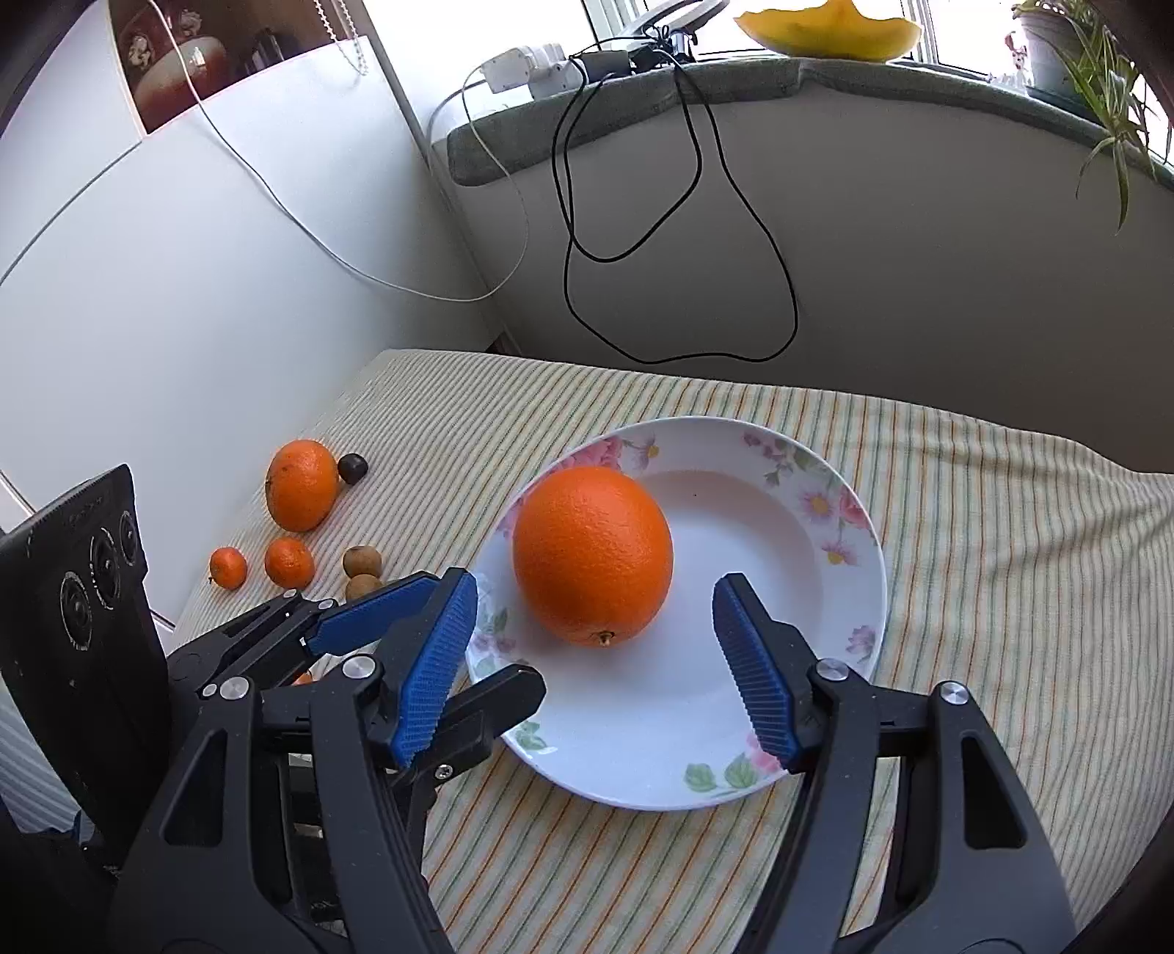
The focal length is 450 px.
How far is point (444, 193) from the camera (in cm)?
49.8
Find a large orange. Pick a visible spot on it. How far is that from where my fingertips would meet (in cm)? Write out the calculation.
Where the fingertips would meet: at (594, 589), depth ≈ 12.9 cm
Large orange: at (593, 544), depth ≈ 15.6 cm
Forward = object depth - fingertip depth = 15.6 - 12.9 = 2.7 cm
Right of the fingertips ≈ 0.0 cm
Down from the fingertips ≈ -0.9 cm
Distance = sqrt(forward^2 + right^2 + down^2) = sqrt(2.7^2 + 0.0^2 + (-0.9)^2) = 2.8 cm
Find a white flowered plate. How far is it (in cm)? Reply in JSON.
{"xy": [642, 723], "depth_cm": 15.7}
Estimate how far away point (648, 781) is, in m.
0.13
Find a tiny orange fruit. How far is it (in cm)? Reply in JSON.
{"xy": [287, 558], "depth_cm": 25.8}
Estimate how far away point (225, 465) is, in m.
0.35
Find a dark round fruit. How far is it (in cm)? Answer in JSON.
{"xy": [352, 468], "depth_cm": 32.5}
